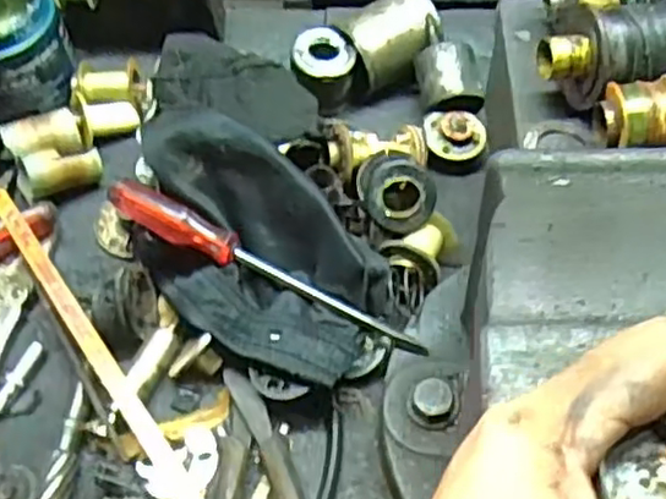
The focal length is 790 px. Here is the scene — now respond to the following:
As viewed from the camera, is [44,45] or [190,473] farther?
[44,45]

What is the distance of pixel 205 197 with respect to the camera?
528mm

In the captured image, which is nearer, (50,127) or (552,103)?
(552,103)

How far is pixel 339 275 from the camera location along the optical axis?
502mm

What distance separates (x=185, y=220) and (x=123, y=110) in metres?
0.160

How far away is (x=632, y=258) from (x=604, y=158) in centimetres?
12.2

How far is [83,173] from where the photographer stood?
59.6 cm

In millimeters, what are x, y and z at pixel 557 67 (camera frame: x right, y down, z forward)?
(120, -97, 418)

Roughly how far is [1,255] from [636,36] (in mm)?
436

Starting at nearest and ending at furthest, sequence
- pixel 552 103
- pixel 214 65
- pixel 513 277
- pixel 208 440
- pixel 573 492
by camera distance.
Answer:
1. pixel 573 492
2. pixel 513 277
3. pixel 552 103
4. pixel 208 440
5. pixel 214 65

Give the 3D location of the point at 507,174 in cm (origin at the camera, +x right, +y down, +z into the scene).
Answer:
(8.4, -3.6, 37.5)

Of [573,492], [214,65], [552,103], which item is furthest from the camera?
[214,65]

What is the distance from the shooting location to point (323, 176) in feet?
1.839

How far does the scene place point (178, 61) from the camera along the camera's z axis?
23.53 inches

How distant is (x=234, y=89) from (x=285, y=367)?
22.0cm

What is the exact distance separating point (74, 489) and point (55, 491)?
0.046 ft

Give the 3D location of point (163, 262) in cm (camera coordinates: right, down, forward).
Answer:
(-11.6, 0.9, 54.6)

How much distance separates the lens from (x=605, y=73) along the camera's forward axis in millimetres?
407

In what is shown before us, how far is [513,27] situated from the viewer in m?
0.487

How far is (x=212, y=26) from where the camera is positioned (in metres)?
0.667

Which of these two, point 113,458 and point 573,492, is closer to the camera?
point 573,492

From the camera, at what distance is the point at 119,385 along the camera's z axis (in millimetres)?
497

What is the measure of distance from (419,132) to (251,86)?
128 mm
